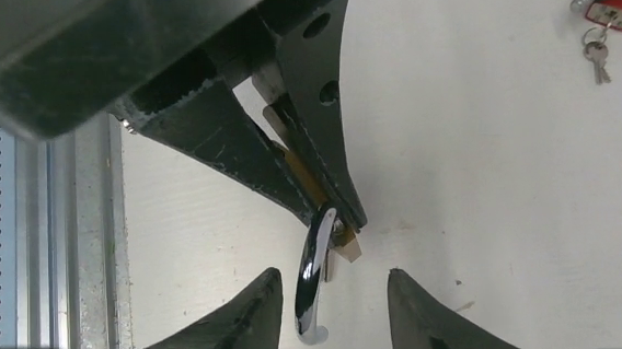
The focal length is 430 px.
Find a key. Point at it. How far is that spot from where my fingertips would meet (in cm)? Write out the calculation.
Where the fingertips would meet: pixel (335, 277), depth ≈ 14.9 cm
Key: pixel (595, 49), depth ≈ 30.4 cm
Forward = object depth - fingertip depth = 30.4 - 14.9 = 15.5 cm
Right of the fingertips ≈ 18.5 cm
Down from the fingertips ≈ -14.6 cm
Total distance = √(forward² + right² + down²) = √(15.5² + 18.5² + (-14.6)²) = 28.2 cm
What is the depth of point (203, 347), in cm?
7.9
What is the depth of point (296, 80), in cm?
11.3
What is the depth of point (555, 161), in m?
0.295
